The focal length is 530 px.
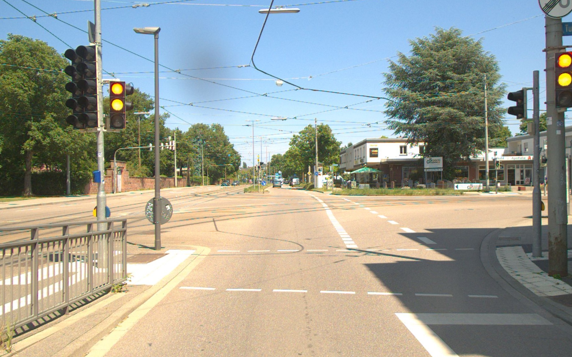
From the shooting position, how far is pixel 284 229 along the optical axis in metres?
16.5

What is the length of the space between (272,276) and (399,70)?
200 ft

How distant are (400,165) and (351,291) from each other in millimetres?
67898

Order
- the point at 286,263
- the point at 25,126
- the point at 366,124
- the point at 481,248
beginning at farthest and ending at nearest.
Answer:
the point at 25,126 > the point at 366,124 > the point at 481,248 > the point at 286,263

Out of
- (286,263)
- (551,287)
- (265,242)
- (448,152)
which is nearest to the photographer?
(551,287)

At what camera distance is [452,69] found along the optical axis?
6208 cm

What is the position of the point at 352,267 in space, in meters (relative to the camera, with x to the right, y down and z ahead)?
(1.20, 1.53, 9.54)

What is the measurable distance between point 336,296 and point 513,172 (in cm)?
7468

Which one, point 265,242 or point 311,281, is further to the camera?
point 265,242

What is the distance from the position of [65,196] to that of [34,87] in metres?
11.3

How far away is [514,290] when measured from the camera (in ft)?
24.9

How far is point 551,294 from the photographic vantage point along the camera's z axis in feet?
23.5

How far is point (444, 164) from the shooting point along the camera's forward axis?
63.4 metres

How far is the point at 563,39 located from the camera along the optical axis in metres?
8.18

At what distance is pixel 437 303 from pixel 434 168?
58345 mm

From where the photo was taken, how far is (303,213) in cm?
2434

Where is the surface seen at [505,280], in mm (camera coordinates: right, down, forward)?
(3464, 1538, 8292)

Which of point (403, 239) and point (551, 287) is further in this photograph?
point (403, 239)

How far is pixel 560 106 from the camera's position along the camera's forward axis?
26.0 feet

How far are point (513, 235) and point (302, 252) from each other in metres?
6.02

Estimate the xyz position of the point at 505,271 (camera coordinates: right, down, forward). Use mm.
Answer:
(3728, 1502, 8914)

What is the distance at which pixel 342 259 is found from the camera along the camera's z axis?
1044cm

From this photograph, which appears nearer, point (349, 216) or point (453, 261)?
point (453, 261)
